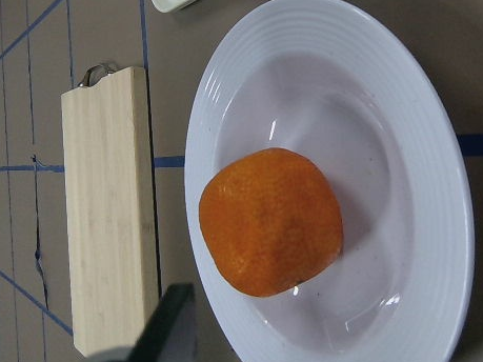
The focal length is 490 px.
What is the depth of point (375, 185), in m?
0.252
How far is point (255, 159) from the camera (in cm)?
24.9
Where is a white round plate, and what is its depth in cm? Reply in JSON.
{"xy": [308, 78], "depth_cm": 26.5}
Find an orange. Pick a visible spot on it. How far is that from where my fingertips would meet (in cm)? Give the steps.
Where the fingertips would meet: pixel (342, 295), depth: about 16.0 cm
Orange: pixel (272, 225), depth: about 22.9 cm
Forward = object depth - fingertip depth = 22.9 - 16.0 = 6.9 cm
Right of the fingertips: about -2.8 cm
Down from the fingertips: about -0.7 cm
Distance = sqrt(forward^2 + right^2 + down^2) = sqrt(6.9^2 + (-2.8)^2 + (-0.7)^2) = 7.5 cm
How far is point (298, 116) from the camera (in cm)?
28.8
